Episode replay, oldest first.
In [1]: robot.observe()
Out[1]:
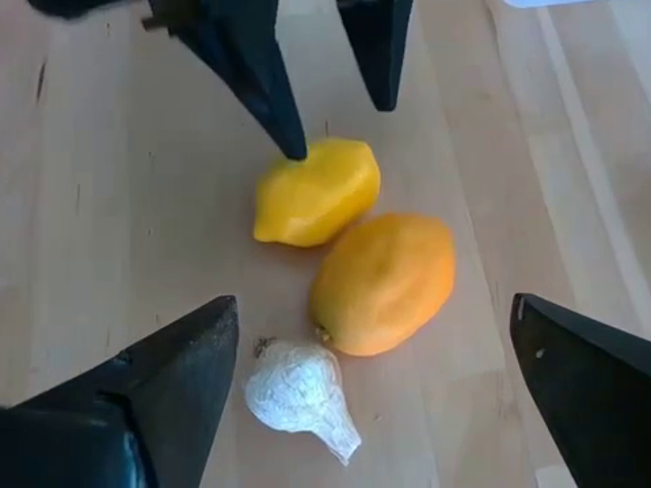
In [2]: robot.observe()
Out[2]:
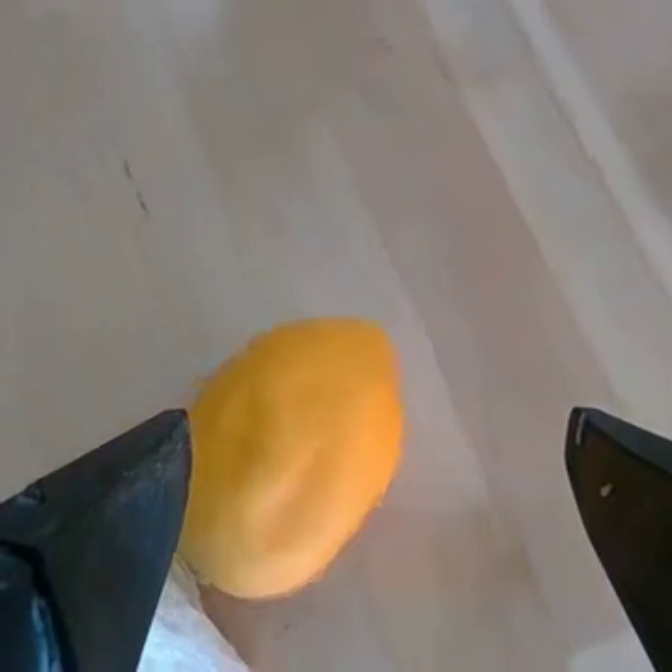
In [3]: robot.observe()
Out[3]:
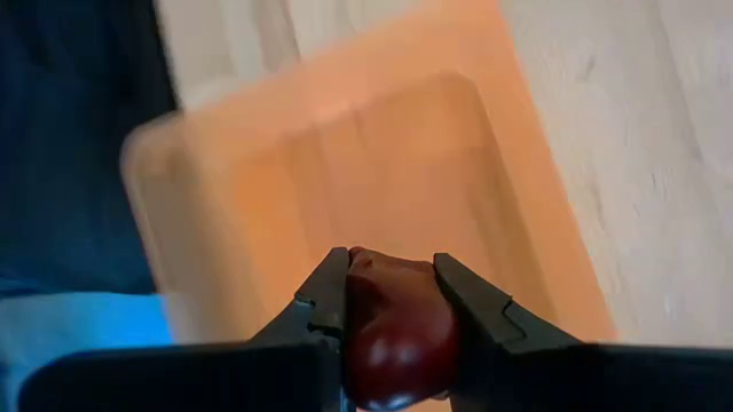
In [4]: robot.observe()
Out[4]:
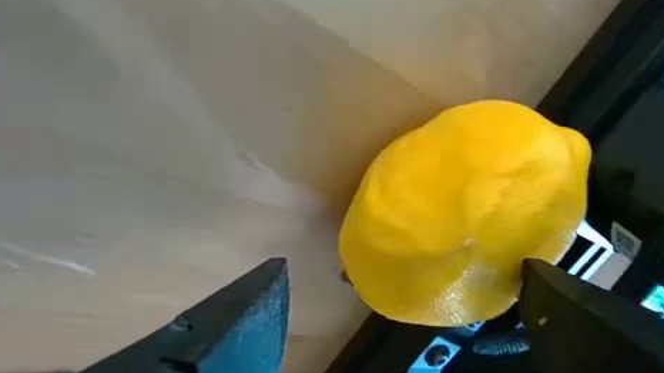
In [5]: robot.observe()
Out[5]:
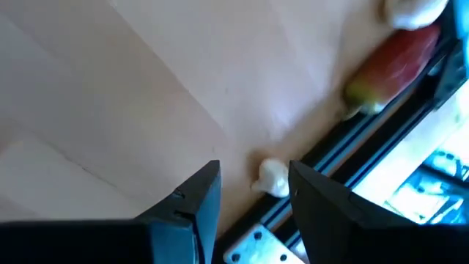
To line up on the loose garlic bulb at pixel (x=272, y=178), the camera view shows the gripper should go down.
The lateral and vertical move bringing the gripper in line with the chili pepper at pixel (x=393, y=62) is 5.7 inches to the right and 1.5 inches up.
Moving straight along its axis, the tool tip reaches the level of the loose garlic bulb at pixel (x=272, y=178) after 4.0 inches.
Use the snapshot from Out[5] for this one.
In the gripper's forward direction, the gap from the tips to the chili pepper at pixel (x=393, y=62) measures 5.7 inches.
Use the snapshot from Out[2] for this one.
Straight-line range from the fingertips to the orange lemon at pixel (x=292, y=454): 1.4 inches.
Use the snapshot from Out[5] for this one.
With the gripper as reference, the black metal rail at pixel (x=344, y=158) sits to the right.
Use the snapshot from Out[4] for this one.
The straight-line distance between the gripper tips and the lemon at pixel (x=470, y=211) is 0.8 inches.
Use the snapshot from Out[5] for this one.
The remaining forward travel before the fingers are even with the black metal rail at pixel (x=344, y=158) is 5.5 inches.
